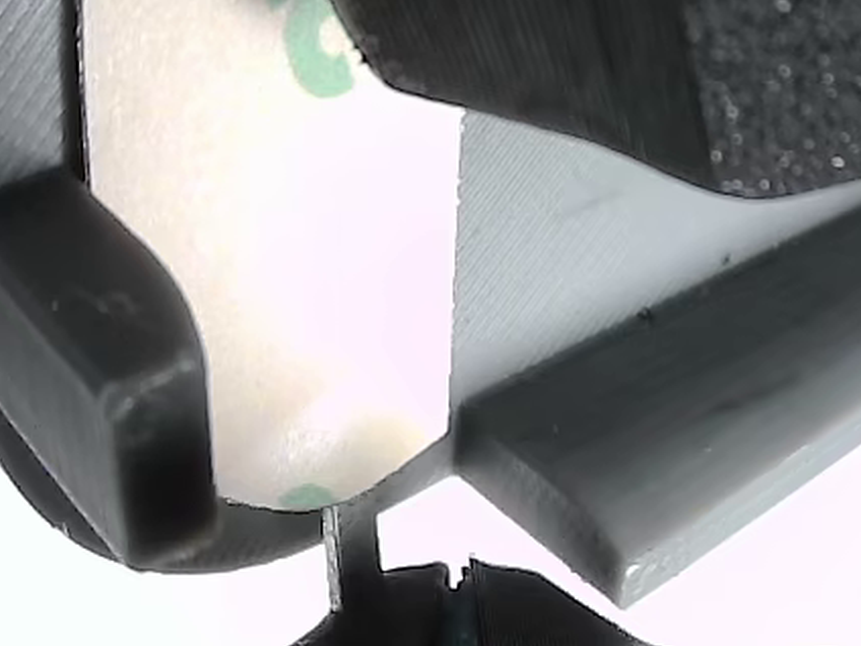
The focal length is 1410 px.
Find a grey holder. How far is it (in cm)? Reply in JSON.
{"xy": [766, 391], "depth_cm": 13.2}
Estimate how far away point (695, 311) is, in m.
0.139
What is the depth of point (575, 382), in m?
0.127
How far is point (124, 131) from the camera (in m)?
0.080
